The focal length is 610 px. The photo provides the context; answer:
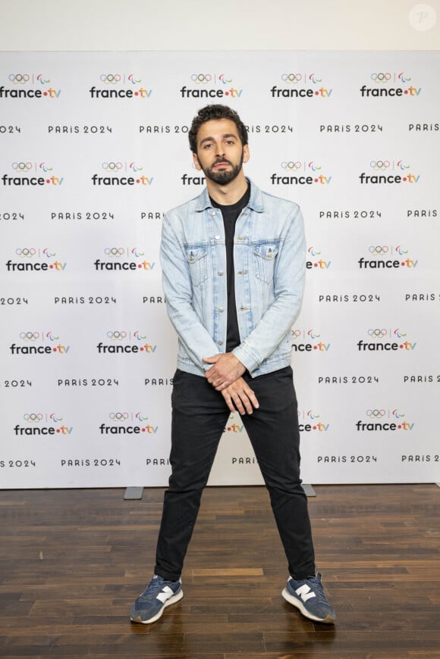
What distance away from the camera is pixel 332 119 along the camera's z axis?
11.5 feet

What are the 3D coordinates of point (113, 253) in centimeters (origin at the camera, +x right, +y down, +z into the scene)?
(-63, -45, 357)

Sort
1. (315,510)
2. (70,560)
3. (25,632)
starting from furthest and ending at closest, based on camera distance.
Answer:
(315,510)
(70,560)
(25,632)

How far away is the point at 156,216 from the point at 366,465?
1.99 m

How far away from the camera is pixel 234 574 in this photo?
2.66 metres

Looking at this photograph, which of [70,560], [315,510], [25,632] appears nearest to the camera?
[25,632]

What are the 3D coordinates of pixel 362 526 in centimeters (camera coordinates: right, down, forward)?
(74, 102, 313)

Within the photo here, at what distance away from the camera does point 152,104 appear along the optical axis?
11.5 feet

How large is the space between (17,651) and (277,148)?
2.80m

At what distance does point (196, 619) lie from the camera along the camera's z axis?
2.33 meters

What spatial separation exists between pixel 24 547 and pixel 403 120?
3096 millimetres

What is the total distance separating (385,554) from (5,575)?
1725 millimetres

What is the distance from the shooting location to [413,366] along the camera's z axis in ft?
12.1

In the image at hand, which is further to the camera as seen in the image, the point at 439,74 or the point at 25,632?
the point at 439,74

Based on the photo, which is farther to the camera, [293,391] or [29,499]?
[29,499]

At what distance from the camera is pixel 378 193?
356cm

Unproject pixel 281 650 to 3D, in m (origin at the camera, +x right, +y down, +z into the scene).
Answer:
(0.22, 1.14, 2.14)

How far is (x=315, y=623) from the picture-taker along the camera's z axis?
2297 mm

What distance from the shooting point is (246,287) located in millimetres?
2299

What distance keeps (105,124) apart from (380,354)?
2.12 meters

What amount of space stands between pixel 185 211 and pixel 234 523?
1708 mm

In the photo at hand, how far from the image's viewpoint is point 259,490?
3672 mm

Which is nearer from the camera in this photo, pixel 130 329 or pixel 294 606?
pixel 294 606
